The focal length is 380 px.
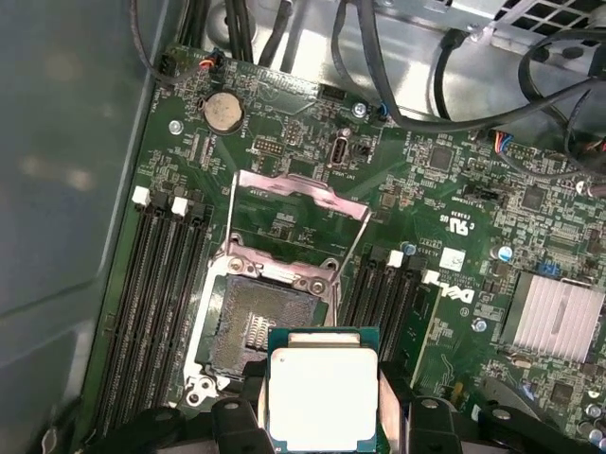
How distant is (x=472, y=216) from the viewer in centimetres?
21.4

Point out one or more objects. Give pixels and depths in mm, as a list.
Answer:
- cpu (324,397): 142 mm
- open socket (257,326): 213 mm

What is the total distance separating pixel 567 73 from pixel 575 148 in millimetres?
51

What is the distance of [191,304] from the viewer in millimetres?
212

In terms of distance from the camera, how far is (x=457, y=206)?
21.4 centimetres

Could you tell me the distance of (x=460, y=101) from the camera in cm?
22.5

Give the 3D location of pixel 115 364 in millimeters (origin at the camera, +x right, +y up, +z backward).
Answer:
(-107, -76, -213)

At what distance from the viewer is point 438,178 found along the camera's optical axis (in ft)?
0.70

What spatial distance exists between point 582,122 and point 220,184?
215 mm

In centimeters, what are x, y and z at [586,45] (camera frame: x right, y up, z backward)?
(16.4, 10.8, -21.4)

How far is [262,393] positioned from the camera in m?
0.13

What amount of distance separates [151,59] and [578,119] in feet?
0.80

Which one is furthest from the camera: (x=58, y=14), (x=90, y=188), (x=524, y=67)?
(x=524, y=67)

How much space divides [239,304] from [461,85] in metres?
0.18

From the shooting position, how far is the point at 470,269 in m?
0.22

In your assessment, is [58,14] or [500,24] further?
[500,24]

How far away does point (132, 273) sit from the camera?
0.684 ft

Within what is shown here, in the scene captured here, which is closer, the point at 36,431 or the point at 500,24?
the point at 36,431
